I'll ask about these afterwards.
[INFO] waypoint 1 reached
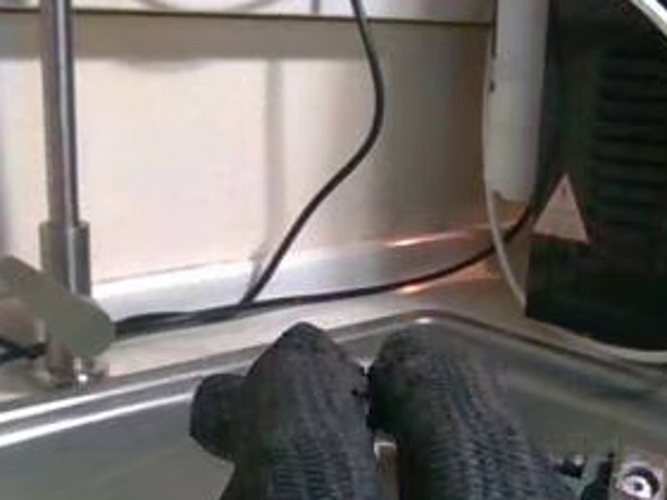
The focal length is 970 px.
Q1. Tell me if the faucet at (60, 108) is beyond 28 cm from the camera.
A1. Yep

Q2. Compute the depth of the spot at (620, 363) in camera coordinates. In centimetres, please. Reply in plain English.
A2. Roughly 61 cm from the viewpoint.

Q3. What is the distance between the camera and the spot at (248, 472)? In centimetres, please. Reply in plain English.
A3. Depth: 7 cm.

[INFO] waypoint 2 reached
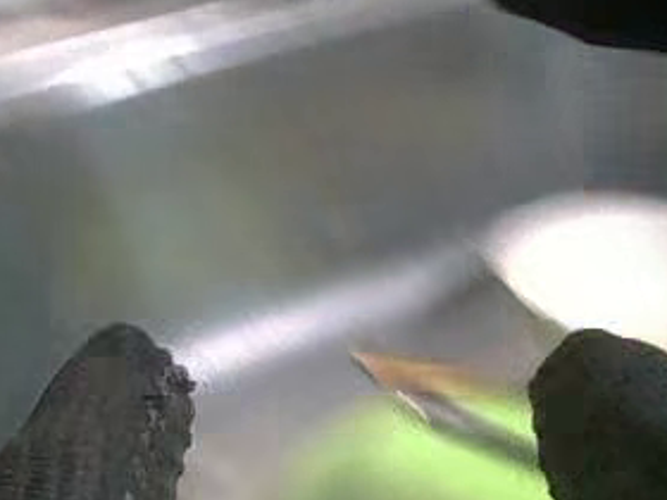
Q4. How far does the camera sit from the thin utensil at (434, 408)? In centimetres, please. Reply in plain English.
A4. It's 49 cm away.

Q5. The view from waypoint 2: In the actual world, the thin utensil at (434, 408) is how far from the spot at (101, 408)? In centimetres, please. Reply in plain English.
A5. ~42 cm

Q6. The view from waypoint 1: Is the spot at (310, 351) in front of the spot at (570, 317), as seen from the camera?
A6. Yep

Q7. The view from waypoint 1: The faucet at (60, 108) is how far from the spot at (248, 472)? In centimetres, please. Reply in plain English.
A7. Best guess: 47 cm.

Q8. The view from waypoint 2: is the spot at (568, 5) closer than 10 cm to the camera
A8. Nope

